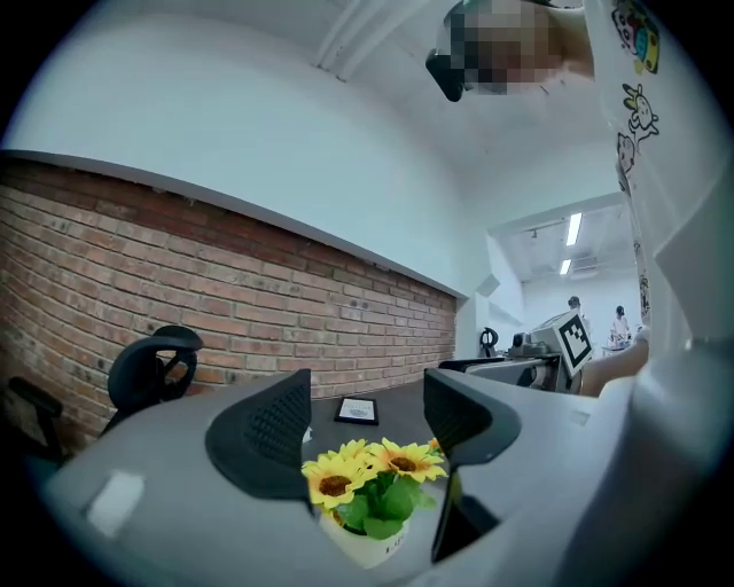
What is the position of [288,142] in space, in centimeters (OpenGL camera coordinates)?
(-33.1, 60.5, -54.1)

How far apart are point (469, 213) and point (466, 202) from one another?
182 millimetres

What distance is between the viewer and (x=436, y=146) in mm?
1613

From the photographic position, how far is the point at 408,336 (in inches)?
41.56

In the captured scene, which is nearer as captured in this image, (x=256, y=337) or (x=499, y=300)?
(x=256, y=337)

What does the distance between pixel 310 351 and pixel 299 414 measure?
65.0cm

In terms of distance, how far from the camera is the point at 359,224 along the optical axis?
0.73 meters

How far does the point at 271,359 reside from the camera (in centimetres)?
56.3

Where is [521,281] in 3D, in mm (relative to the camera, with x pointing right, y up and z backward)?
(5237, 309, -4854)

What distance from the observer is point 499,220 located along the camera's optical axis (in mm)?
1412

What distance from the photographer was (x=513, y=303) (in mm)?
3344

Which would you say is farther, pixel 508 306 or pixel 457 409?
pixel 508 306

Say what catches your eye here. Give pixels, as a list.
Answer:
- flower (371, 469)

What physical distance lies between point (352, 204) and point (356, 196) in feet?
0.18

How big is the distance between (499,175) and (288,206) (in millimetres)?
2189

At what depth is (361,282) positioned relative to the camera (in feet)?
2.86

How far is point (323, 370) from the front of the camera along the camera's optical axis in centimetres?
68.5

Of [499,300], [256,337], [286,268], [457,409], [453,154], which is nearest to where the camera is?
[457,409]
